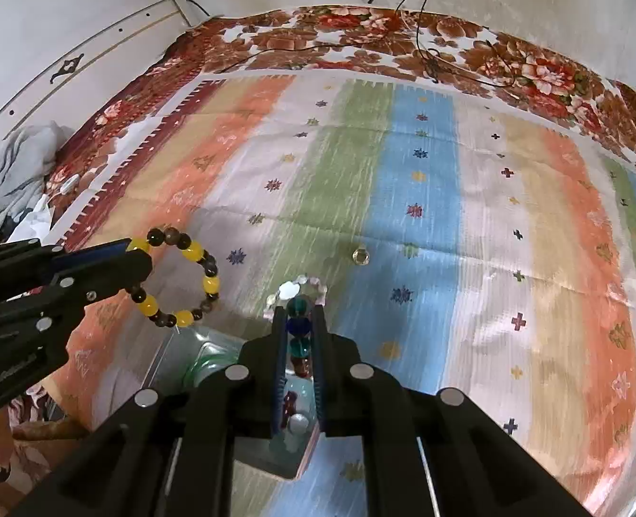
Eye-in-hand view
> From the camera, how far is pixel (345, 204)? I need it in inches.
14.4 in
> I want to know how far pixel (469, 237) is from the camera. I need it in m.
0.323 m
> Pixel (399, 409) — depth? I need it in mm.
66 mm
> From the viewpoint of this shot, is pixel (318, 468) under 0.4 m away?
yes
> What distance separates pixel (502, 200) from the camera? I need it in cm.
34.4 cm
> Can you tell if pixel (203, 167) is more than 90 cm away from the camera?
no
